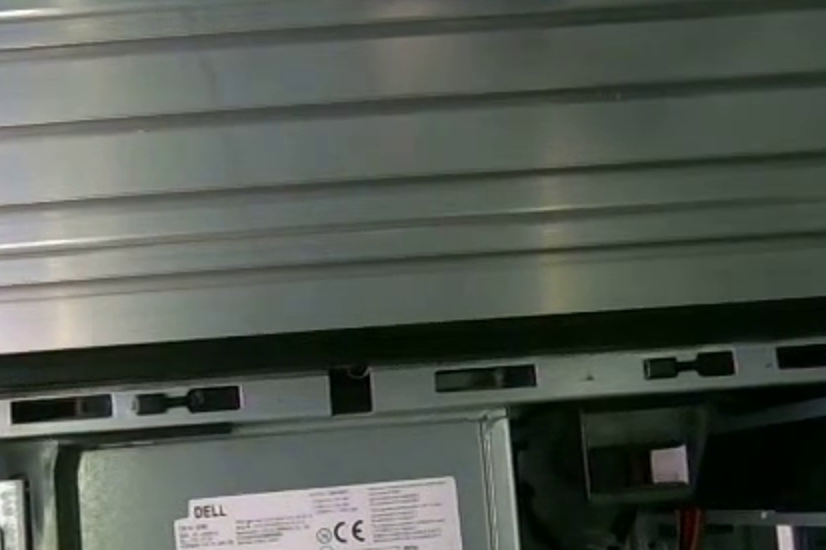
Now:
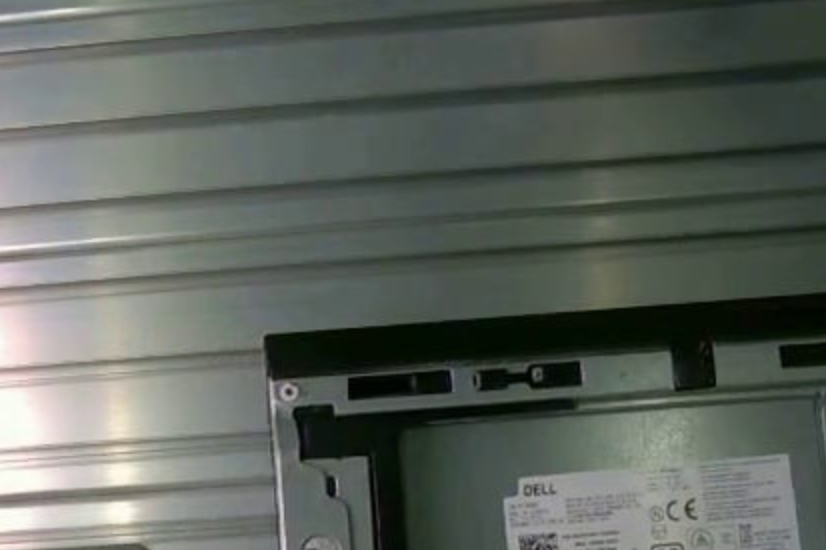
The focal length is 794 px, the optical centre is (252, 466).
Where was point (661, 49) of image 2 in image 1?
[464, 69]
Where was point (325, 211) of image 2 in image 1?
[132, 225]
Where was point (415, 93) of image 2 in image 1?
[222, 109]
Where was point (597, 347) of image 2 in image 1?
[256, 371]
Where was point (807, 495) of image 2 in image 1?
[471, 516]
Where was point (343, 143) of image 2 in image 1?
[151, 158]
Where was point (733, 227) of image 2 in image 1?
[532, 244]
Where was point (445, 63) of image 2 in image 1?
[253, 80]
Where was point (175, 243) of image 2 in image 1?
out of view
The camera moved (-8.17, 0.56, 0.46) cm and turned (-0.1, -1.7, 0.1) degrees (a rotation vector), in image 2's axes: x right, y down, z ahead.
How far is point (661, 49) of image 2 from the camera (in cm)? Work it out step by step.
Same point in image 1: (464, 69)
Lens distortion: small
Without the rotation = (464, 69) rotated by (0.1, 1.7, -0.1) degrees = (489, 64)
Parallax in x = 489 − 661 = -172 px
Pixels from centre = 489 − 252 = 237 px
Depth = (focal length × move right − pixels from centre × move ahead) ÷ parallax = (794 × (-8.17) − 237 × 0.46) ÷ (-172) = (-6486.98 − 109.02) ÷ (-172) = -6596 ÷ (-172) = 38.3 cm
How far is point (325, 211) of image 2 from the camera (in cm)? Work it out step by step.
Same point in image 1: (132, 225)
Lens distortion: small
Without the rotation = (132, 225) rotated by (0.1, 1.7, -0.1) degrees = (156, 225)
Parallax in x = 156 − 325 = -169 px
Pixels from centre = 156 − 252 = -96 px
Depth = (focal length × move right − pixels from centre × move ahead) ÷ parallax = (794 × (-8.17) − (-96) × 0.46) ÷ (-169) = (-6486.98 − (-44.16)) ÷ (-169) = -6442.82 ÷ (-169) = 38.1 cm
